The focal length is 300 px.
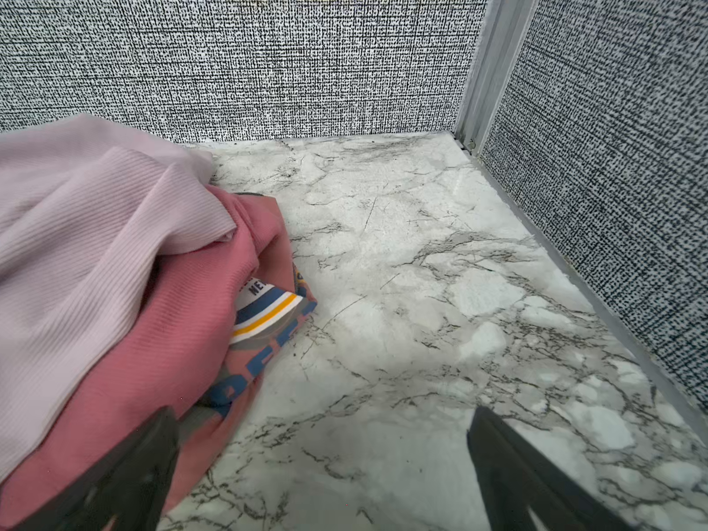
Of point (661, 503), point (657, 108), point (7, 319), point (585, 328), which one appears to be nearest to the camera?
point (7, 319)

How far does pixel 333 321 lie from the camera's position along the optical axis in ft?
0.698

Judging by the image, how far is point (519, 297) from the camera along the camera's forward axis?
0.240m

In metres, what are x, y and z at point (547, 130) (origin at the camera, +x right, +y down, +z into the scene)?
(0.213, -0.142, 0.349)

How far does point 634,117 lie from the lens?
0.266 m

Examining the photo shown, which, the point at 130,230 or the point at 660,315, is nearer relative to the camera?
the point at 130,230

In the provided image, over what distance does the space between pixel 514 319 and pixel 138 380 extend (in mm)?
230

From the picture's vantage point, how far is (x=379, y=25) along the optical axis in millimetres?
361

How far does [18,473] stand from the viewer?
9.9 cm

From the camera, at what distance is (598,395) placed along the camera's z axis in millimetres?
196

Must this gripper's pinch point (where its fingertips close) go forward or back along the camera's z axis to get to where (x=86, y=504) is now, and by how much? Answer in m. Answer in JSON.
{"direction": "back", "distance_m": 0.039}

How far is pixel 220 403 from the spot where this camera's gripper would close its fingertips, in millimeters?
75

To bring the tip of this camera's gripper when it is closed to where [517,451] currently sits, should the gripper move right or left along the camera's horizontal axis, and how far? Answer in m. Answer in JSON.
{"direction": "right", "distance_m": 0.050}

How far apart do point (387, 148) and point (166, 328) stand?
335 mm

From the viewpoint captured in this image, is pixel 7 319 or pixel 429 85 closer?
pixel 7 319

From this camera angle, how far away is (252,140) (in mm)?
374

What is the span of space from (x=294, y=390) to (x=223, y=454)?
47mm

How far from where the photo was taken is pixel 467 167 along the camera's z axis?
0.361 metres

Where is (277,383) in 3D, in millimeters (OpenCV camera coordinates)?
(-48, 68, 181)

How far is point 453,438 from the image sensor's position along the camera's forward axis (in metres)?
0.172

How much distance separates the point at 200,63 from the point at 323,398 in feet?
1.297

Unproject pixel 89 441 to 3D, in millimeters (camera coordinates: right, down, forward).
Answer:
(-93, 58, 98)

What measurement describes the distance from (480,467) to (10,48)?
56.5cm

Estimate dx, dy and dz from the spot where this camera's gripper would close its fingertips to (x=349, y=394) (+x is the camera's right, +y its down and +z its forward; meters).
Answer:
(0.007, 0.025, 0.086)

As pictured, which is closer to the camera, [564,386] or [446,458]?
[446,458]

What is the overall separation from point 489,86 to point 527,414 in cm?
39.0

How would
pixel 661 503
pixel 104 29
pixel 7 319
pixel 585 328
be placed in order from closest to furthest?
pixel 7 319, pixel 661 503, pixel 585 328, pixel 104 29
